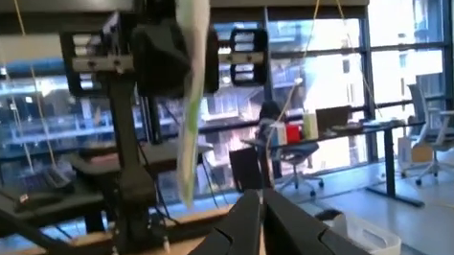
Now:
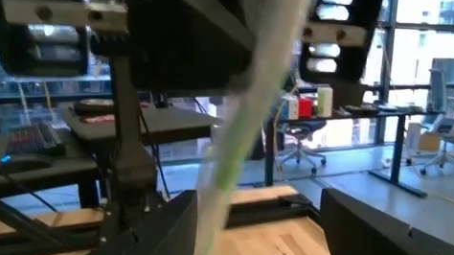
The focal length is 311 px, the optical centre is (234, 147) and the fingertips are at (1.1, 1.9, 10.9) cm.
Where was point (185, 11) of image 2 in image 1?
[162, 56]
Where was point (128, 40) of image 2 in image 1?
[133, 74]
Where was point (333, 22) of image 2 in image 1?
[245, 51]
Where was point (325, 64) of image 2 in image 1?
[246, 76]
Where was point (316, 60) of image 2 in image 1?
[240, 75]
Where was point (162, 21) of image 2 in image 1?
[149, 61]
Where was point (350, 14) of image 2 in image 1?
[255, 46]
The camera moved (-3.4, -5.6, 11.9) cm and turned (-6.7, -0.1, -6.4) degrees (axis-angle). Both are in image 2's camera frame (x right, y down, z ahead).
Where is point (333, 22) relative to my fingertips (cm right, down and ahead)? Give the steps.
In image 1: (245, 51)
Lens distortion: small
Corrected for the turn = (245, 51) rotated by (6.7, 0.1, 6.4) degrees = (259, 12)
Disparity in x = 259 − 333 = -74 px
Pixels from centre = 259 − 234 = 25 px
Depth = (focal length × move right − pixels from centre × move ahead) / disparity = (311 × (-3.4) − 25 × 11.9) / (-74) = (-1057.4 − 297.5) / (-74) = -1354.9 / (-74) = 18.3 cm
Right of the camera = (x − centre x) × depth / focal length = (333 − 234) × 18.3 / 311 = 5.8 cm
Down from the camera = (y − centre y) × depth / focal length = (22 − 147) × 18.3 / 311 = -7.4 cm
Offset = (right, down, depth) − fingertips = (5.8, -7.4, 18.3) − (1.1, 1.9, 10.9) = (4.7, -9.3, 7.4) cm
If I closed now, would that point be between the fingertips? no
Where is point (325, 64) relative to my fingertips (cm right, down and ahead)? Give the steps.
In image 1: (246, 76)
Lens distortion: small
Corrected for the turn = (246, 76) rotated by (6.7, 0.1, 6.4) degrees = (257, 38)
Disparity in x = 257 − 325 = -68 px
Pixels from centre = 257 − 234 = 23 px
Depth = (focal length × move right − pixels from centre × move ahead) / disparity = (311 × (-3.4) − 23 × 11.9) / (-68) = (-1057.4 − 273.7) / (-68) = -1331.1 / (-68) = 19.6 cm
Right of the camera = (x − centre x) × depth / focal length = (325 − 234) × 19.6 / 311 = 5.7 cm
Down from the camera = (y − centre y) × depth / focal length = (64 − 147) × 19.6 / 311 = -5.2 cm
Offset = (right, down, depth) − fingertips = (5.7, -5.2, 19.6) − (1.1, 1.9, 10.9) = (4.6, -7.1, 8.7) cm
If I closed now, would that point be between the fingertips? no
